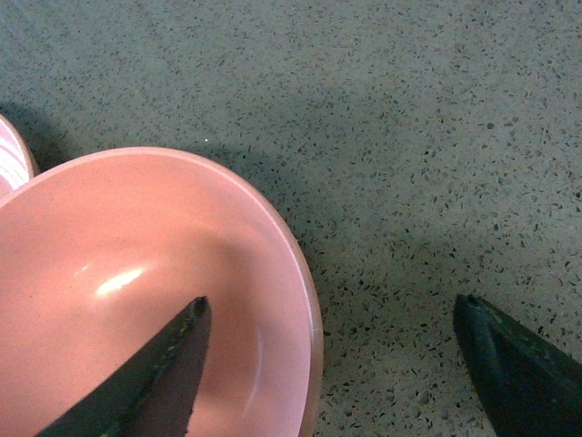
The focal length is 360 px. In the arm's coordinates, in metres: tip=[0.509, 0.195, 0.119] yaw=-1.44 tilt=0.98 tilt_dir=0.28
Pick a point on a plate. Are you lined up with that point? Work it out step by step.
Plate: pixel (10, 155)
Where the gripper would land, going straight down: (319, 304)
Error right in the picture ≈ -0.164 m
Error up in the picture ≈ 0.088 m
Picture right, in the arm's axes = (cos(yaw), sin(yaw)) = (cos(-1.44), sin(-1.44)) = (0.130, -0.991)
Picture up, in the arm's axes = (-sin(yaw), cos(yaw)) = (0.991, 0.130)
Move = error right × picture right + error up × picture up = -0.164 × (0.130, -0.991) + 0.088 × (0.991, 0.130) = (0.066, 0.174) m
Goal = tip + move = (0.509, 0.195) + (0.066, 0.174) = (0.575, 0.369) m
Distance to move = √(0.066² + 0.174²) = 0.186 m
Lined up (within 0.02 m)? 0.186 ≥ 0.02, so no
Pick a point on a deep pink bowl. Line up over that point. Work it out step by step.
Deep pink bowl: pixel (110, 264)
Where the gripper would land, going straight down: (319, 304)
Error right in the picture ≈ -0.094 m
Error up in the picture ≈ 0.027 m
Picture right, in the arm's axes = (cos(yaw), sin(yaw)) = (cos(-1.44), sin(-1.44)) = (0.130, -0.991)
Picture up, in the arm's axes = (-sin(yaw), cos(yaw)) = (0.991, 0.130)
Move = error right × picture right + error up × picture up = -0.094 × (0.130, -0.991) + 0.027 × (0.991, 0.130) = (0.015, 0.097) m
Goal = tip + move = (0.509, 0.195) + (0.015, 0.097) = (0.524, 0.292) m
Distance to move = √(0.015² + 0.097²) = 0.098 m
Lined up to begin with (within 0.02 m)? 0.098 ≥ 0.02, so no
